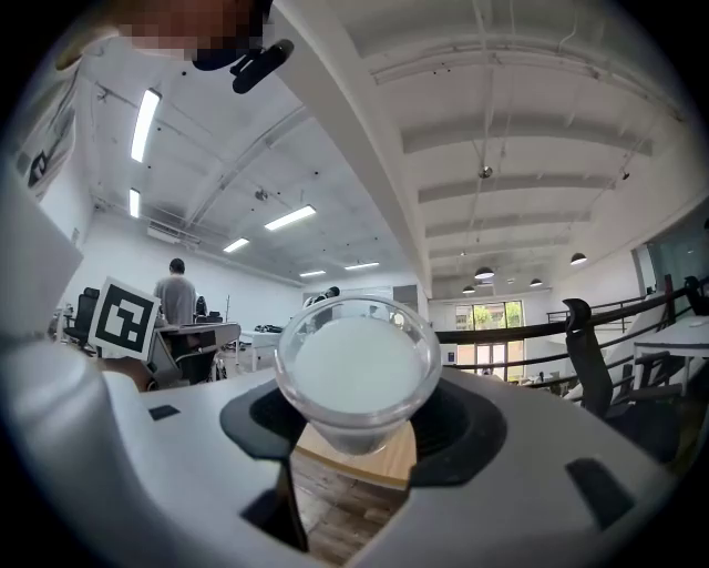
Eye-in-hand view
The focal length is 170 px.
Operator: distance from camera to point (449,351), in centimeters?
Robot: Looking through the camera, point (449,351) is about 773.3 cm away.
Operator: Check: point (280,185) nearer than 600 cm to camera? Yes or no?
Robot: Yes.
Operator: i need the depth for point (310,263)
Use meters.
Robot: In camera coordinates, point (310,263) has a depth of 7.480 m.
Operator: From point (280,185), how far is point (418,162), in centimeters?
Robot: The distance of point (280,185) from point (418,162) is about 277.2 cm.
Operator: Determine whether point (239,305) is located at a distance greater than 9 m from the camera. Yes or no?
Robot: No.
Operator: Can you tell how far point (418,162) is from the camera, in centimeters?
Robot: From where the picture was taken, point (418,162) is about 264.7 cm away.
